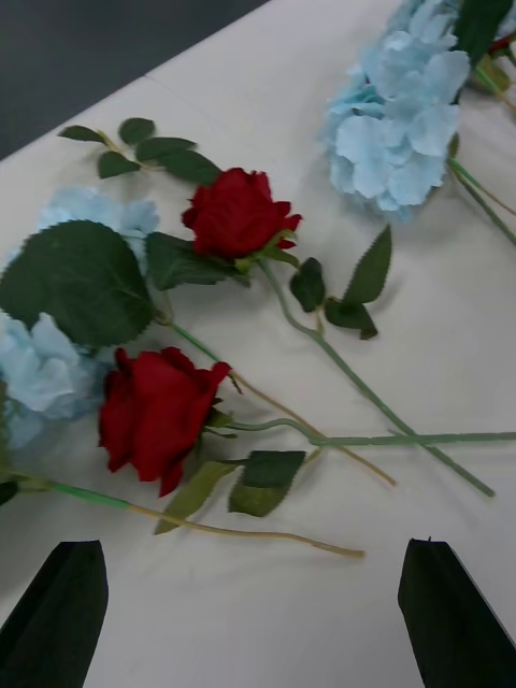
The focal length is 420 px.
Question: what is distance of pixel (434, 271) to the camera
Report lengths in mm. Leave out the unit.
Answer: 382

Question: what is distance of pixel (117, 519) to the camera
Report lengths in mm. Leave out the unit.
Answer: 272

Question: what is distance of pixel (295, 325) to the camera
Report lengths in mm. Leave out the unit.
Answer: 343

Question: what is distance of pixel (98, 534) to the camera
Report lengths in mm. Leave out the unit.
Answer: 268

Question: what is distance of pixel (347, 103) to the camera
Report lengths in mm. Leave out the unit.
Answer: 351

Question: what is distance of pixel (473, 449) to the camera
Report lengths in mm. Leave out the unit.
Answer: 318

